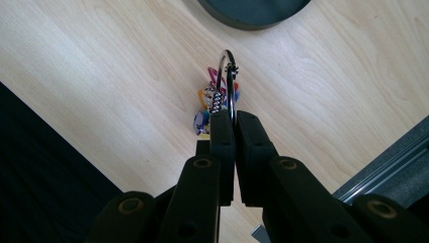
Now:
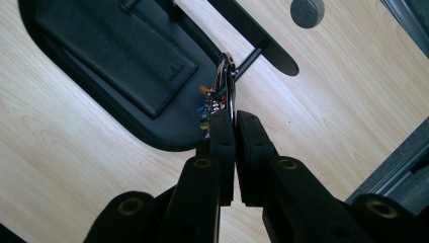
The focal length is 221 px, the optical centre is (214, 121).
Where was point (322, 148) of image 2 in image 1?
[407, 55]
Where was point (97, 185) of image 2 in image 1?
[142, 69]
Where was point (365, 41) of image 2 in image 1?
out of view
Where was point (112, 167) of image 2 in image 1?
[163, 48]
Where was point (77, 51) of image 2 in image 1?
out of view
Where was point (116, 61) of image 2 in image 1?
out of view
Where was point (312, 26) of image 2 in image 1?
out of view
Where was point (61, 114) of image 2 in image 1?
out of view
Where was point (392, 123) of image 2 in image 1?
out of view
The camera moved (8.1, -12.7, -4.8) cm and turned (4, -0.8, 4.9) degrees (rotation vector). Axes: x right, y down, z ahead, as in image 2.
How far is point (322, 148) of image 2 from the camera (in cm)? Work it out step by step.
In image 1: (407, 55)
Lens distortion: small
With the camera's turn undone = (407, 55) rotated by (-4, 0.8, -4.9) degrees = (403, 55)
Disparity in y = 55 - 148 = -93 px
Pixels from centre = 55 - 121 = -66 px
Depth = (focal length * move down - pixels from centre * move ahead) / disparity = (221 * (-12.7) - (-66) * (-4.8)) / (-93) = (-2806.7 - 316.8) / (-93) = -3123.5 / (-93) = 33.6 cm
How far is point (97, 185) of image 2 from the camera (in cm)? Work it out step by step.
In image 1: (142, 69)
Lens distortion: small
With the camera's turn undone = (142, 69) rotated by (-4, 0.8, -4.9) degrees = (143, 91)
Disparity in y = 91 - 185 = -94 px
Pixels from centre = 91 - 121 = -30 px
Depth = (focal length * move down - pixels from centre * move ahead) / disparity = (221 * (-12.7) - (-30) * (-4.8)) / (-94) = (-2806.7 - 144) / (-94) = -2950.7 / (-94) = 31.4 cm
